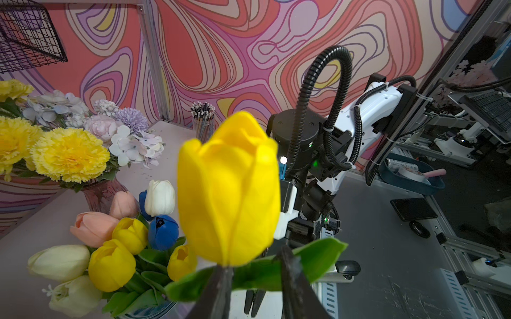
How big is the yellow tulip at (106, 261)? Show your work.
Real size ≈ 4.2 cm
Edges: (96, 250), (125, 283)
Apparent size = √((125 - 96)² + (283 - 250)²) = 44 px
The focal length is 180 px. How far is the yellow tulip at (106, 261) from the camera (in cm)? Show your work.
Distance = focal length × real size / apparent size = 180 × 4.2 / 44 = 17.2 cm
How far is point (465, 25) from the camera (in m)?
0.479
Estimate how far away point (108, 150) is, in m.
0.313
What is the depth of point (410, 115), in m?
0.618
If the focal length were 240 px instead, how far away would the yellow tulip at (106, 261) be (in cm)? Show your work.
Distance = focal length × real size / apparent size = 240 × 4.2 / 44 = 22.9 cm
